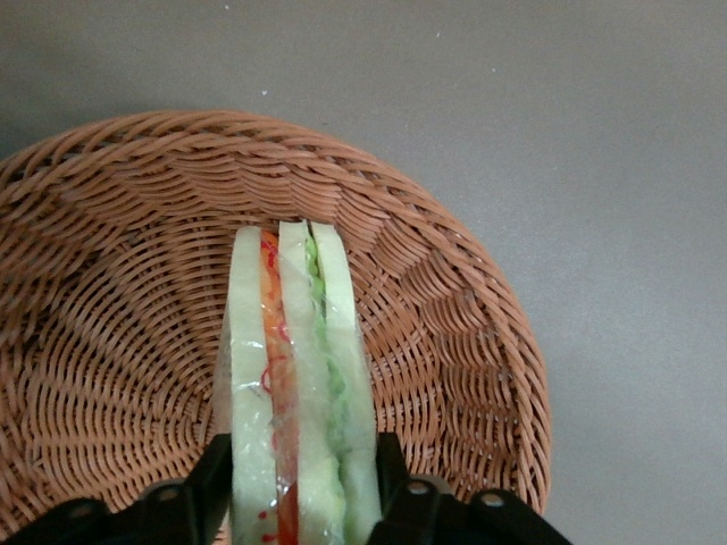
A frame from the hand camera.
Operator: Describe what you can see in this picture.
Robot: Two black gripper jaws hold a sandwich in clear wrapping, with white bread and orange and green fillings, over a round brown woven basket on a grey surface.
Operator: Now find how far point (471, 172) is from the sandwich at (298, 375).
Robot: roughly 14.5 centimetres
Operator: From where this photo was taken, how far away is point (278, 275)?
Robot: roughly 16.9 centimetres
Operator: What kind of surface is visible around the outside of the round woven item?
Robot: A plain, smooth grey surface
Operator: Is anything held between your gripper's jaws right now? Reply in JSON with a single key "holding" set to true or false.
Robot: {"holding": true}
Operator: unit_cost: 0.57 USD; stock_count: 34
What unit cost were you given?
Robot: 0.57 USD
Operator: In this picture, how far from the camera is the sandwich at (298, 375)?
Robot: roughly 15.2 centimetres
